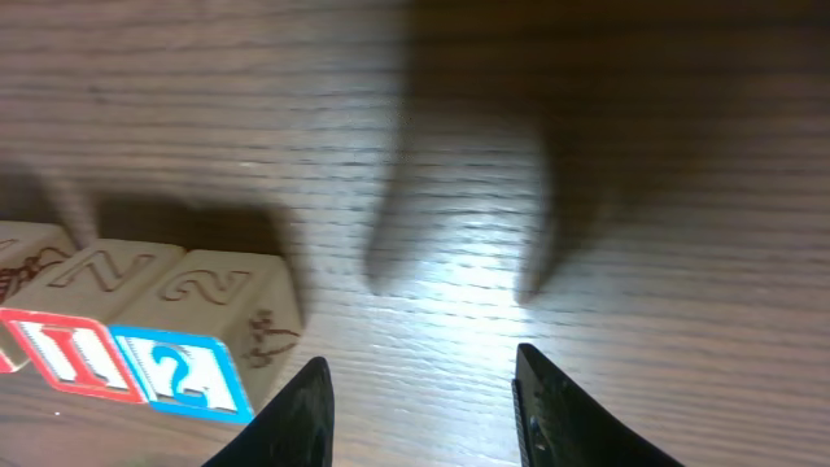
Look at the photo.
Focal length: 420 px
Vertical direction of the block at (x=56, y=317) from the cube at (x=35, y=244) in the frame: down
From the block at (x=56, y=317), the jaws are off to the right as seen in the photo.
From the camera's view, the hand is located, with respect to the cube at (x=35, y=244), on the right.
